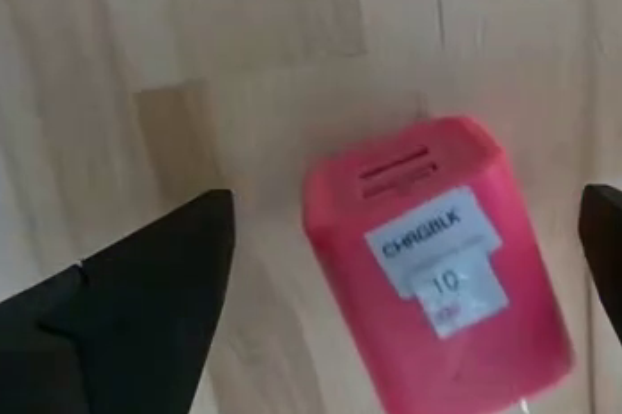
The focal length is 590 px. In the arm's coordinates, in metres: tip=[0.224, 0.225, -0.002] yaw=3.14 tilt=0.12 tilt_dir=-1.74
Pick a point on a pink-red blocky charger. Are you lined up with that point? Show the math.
Pink-red blocky charger: pixel (435, 272)
Spot straight below the gripper: (424, 220)
Gap right in the image ≈ -0.002 m
Gap up in the image ≈ 0.003 m
Image right, in the arm's axes = (cos(yaw), sin(yaw)) = (cos(3.14), sin(3.14)) = (-1.000, 0.002)
Image up, in the arm's axes = (-sin(yaw), cos(yaw)) = (-0.002, -1.000)
Move = gap right · image right + gap up · image up = -0.002 · (-1.000, 0.002) + 0.003 · (-0.002, -1.000) = (0.002, -0.003) m
Goal = tip + move = (0.224, 0.225) + (0.002, -0.003) = (0.226, 0.222) m
Distance to move = √(0.002² + (-0.003)²) = 0.004 m
Lined up (within 0.02 m)? 0.004 < 0.02, so yes
